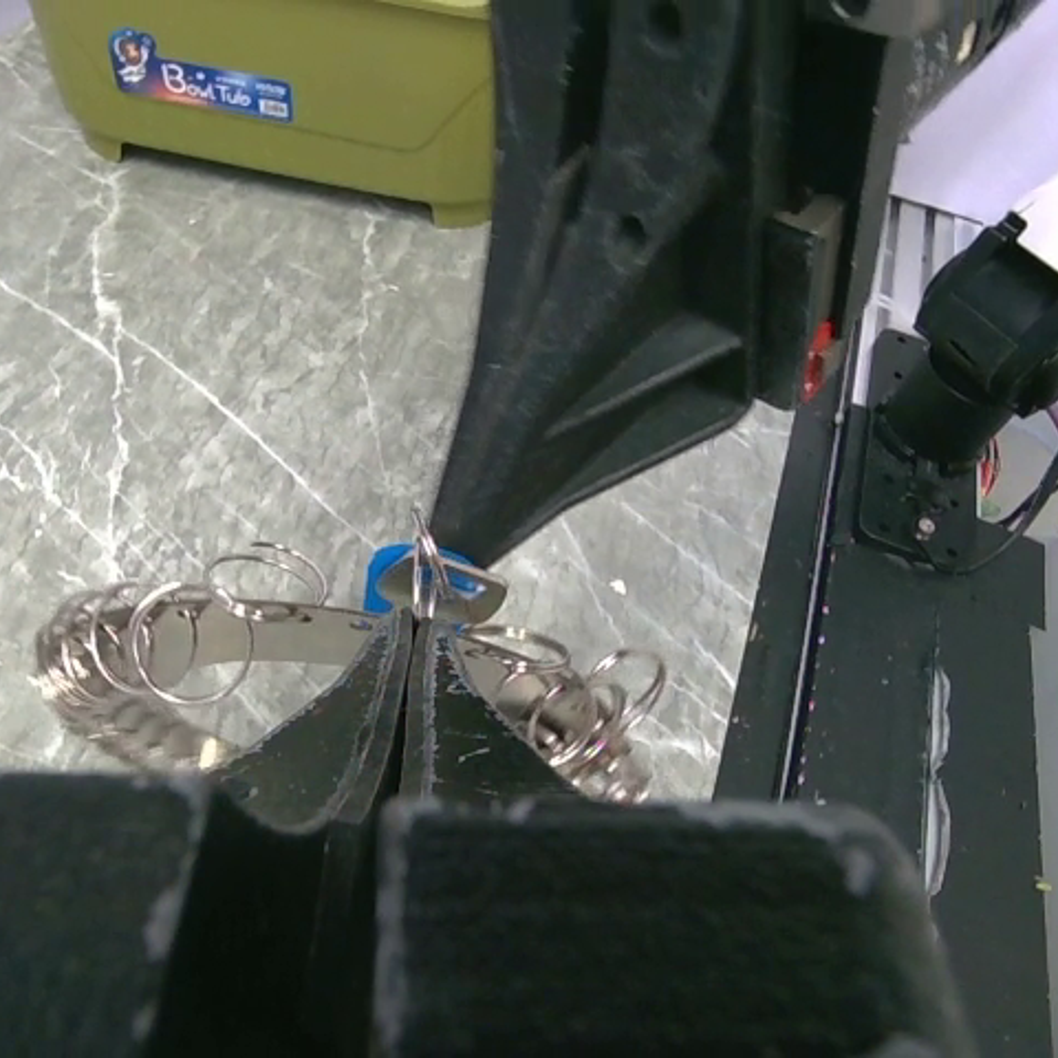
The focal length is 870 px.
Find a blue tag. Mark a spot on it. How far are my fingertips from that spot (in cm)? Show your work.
Where the fingertips would meet: pixel (419, 637), depth ≈ 14.9 cm
Blue tag: pixel (144, 76), depth ≈ 55.8 cm
Ahead = object depth − fingertip depth = 55.8 − 14.9 = 40.9 cm
Right of the fingertips ≈ -19.6 cm
Down from the fingertips ≈ -31.7 cm
Total distance = √(ahead² + right² + down²) = √(40.9² + (-19.6)² + (-31.7)²) = 55.3 cm
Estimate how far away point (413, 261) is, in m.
0.60
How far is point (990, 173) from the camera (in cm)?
68.9
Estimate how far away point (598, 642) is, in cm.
44.4
